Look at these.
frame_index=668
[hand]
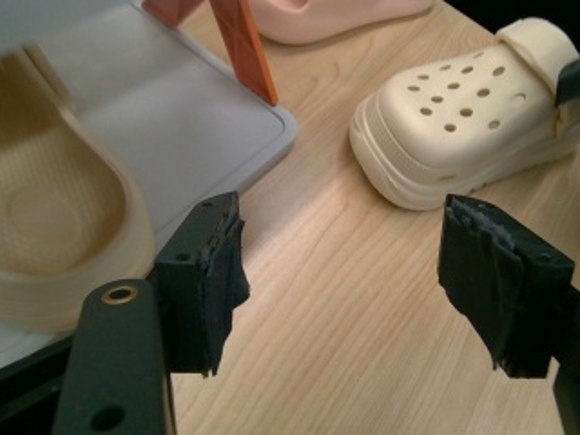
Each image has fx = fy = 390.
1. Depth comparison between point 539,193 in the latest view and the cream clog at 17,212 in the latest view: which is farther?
Point 539,193 in the latest view.
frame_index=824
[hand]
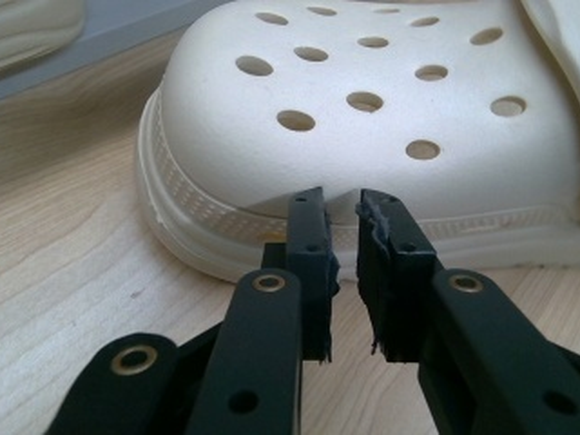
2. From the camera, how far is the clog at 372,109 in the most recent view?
111 mm.
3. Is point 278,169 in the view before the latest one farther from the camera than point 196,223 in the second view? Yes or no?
Yes.
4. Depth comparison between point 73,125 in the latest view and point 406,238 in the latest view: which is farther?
Point 73,125 in the latest view.
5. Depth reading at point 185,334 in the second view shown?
133 mm.
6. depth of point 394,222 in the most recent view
82 mm.
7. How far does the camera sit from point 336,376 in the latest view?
141 mm.
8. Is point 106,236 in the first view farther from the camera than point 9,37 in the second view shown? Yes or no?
Yes.
